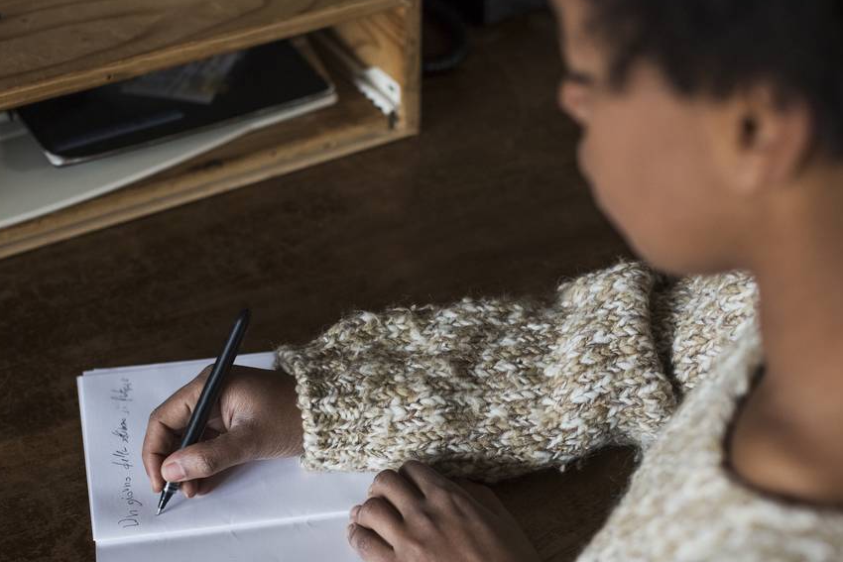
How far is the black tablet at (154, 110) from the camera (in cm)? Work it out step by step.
Endpoints: (34, 138), (316, 68)
Real size ≈ 24.6 cm
Size in the image = √((316 - 34)² + (138 - 68)²) = 291 px
Focal length ≈ 1190 px
Distance from the camera = focal length · real size / size in the image = 1190 · 24.6 / 291 = 100.6 cm
